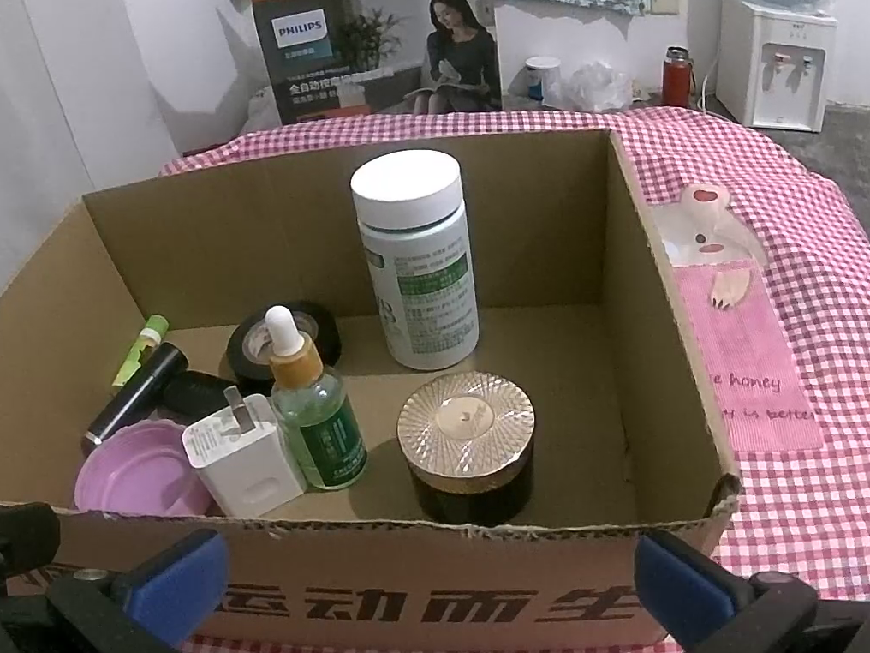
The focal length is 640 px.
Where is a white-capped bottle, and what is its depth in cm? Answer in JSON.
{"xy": [417, 266], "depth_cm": 30.5}
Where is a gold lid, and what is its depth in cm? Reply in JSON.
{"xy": [468, 446], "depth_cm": 26.6}
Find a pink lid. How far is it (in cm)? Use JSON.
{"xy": [139, 476], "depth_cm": 32.7}
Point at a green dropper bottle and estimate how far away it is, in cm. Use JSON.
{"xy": [318, 412], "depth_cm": 27.4}
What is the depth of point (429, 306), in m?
0.323
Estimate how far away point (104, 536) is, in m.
0.183
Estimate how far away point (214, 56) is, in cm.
156.8
